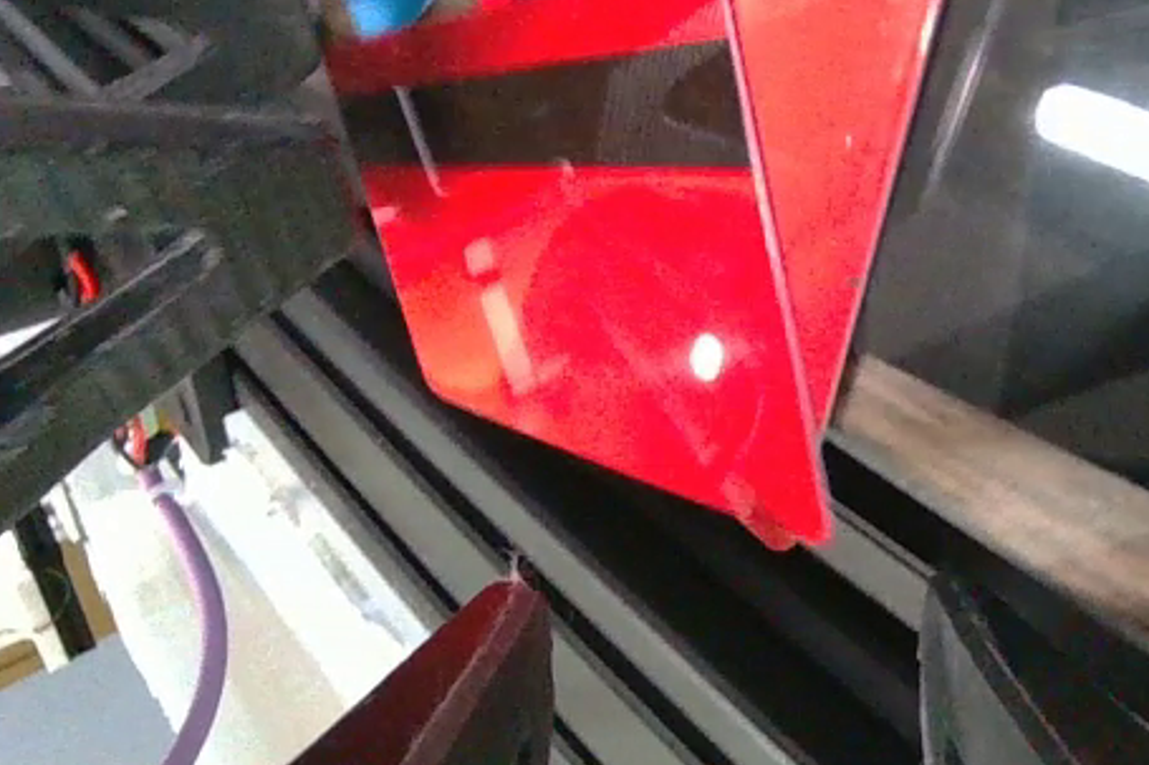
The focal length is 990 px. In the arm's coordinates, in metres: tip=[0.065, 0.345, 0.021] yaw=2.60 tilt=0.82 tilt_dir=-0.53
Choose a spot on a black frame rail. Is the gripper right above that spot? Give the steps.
Black frame rail: pixel (675, 693)
Spot straight below the gripper: (793, 602)
Offset right in the image ≈ -0.018 m
Offset up in the image ≈ -0.027 m
Image right, in the arm's axes = (cos(yaw), sin(yaw)) = (cos(2.60), sin(2.60)) = (-0.857, 0.516)
Image up, in the arm's axes = (-sin(yaw), cos(yaw)) = (-0.516, -0.857)
Move = offset right × image right + offset up × image up = -0.018 × (-0.857, 0.516) + (-0.027) × (-0.516, -0.857) = (0.029, 0.014) m
Goal = tip + move = (0.065, 0.345) + (0.029, 0.014) = (0.094, 0.359) m
Distance to move = √(0.029² + 0.014²) = 0.032 m
Lined up (within 0.02 m)? 0.032 ≥ 0.02, so no
